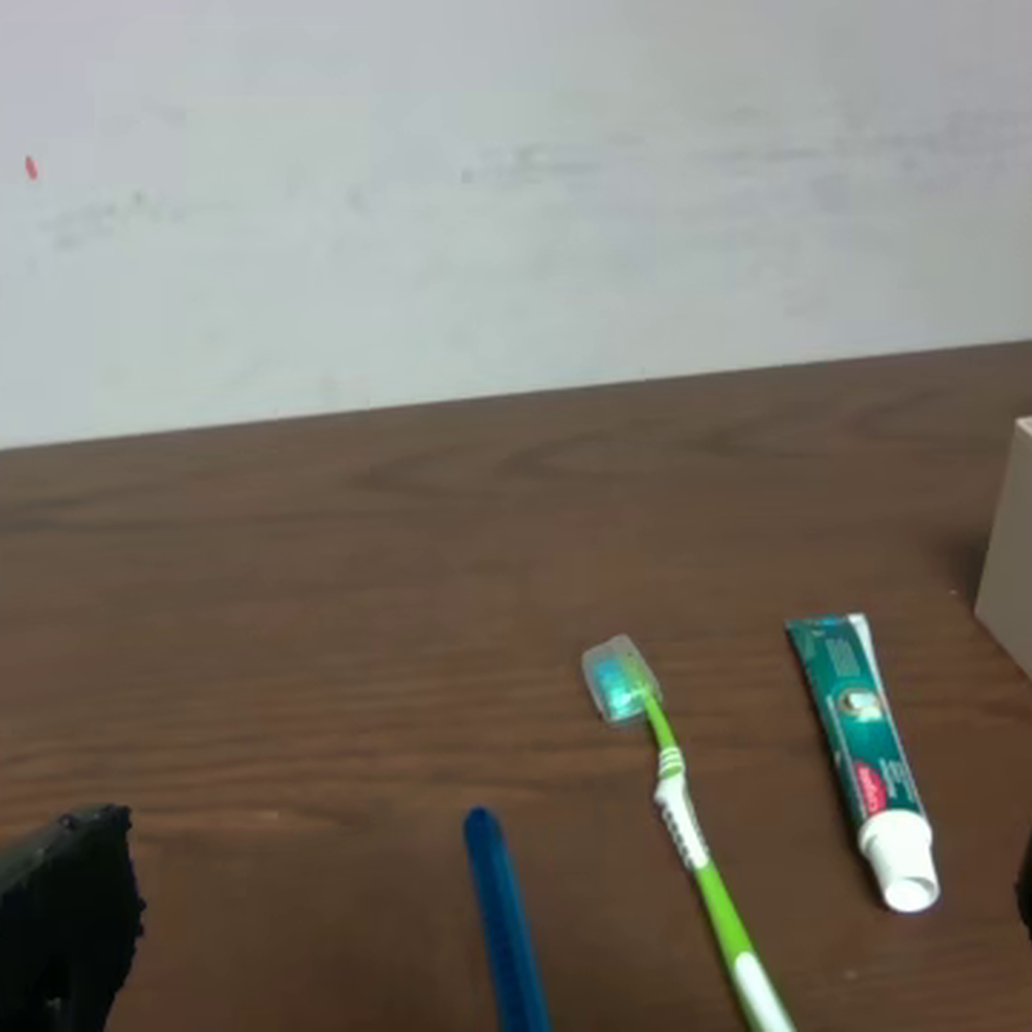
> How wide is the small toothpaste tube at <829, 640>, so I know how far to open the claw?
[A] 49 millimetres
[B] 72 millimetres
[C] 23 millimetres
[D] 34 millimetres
[C] 23 millimetres
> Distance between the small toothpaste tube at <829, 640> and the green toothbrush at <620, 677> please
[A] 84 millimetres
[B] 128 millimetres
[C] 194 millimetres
[A] 84 millimetres
